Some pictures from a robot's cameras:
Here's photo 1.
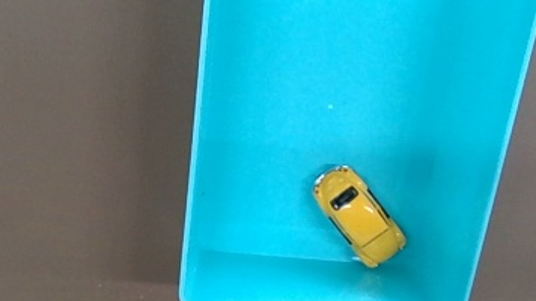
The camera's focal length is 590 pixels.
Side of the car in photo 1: right.
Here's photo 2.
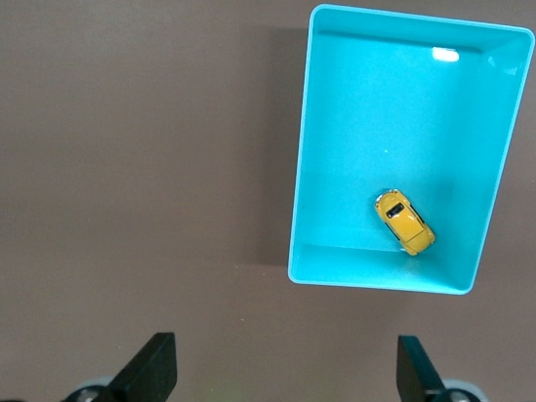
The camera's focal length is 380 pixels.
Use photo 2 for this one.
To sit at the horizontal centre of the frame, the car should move left.
